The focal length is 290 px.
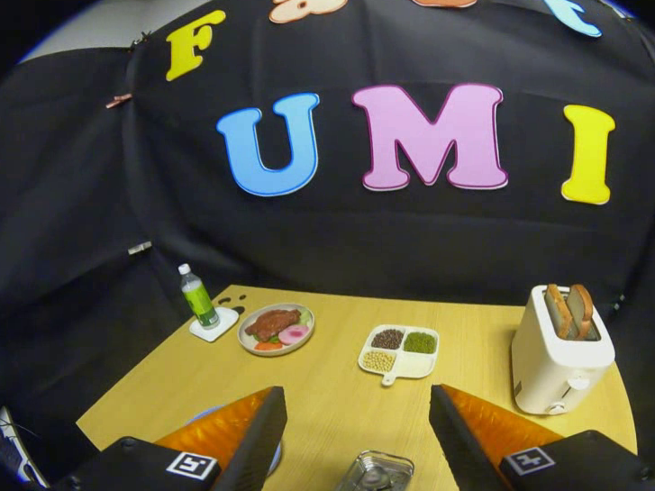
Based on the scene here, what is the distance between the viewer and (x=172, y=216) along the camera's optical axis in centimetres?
108.9

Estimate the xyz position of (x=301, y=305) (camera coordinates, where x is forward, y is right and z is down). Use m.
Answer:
(0.816, -0.076, 0.193)

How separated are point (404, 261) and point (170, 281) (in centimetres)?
96.2

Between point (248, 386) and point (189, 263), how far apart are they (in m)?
0.748

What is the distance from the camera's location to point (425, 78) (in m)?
0.576

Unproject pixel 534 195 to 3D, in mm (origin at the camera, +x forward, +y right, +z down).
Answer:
(594, 504, -160)

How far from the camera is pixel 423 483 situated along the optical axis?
0.844 feet

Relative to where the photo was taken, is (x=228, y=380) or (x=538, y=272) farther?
(x=538, y=272)

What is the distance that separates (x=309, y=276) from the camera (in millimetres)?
955

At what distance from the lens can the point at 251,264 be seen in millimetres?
1054

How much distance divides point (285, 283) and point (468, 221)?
639 millimetres

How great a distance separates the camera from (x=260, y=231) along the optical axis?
961 mm

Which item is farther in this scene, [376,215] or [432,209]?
[376,215]

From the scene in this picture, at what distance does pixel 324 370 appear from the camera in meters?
0.569

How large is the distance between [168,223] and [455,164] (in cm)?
106.6

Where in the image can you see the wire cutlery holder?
[374, 480]

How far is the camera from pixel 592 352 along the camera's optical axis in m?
0.250

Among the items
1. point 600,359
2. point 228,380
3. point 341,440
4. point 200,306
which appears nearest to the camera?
point 600,359
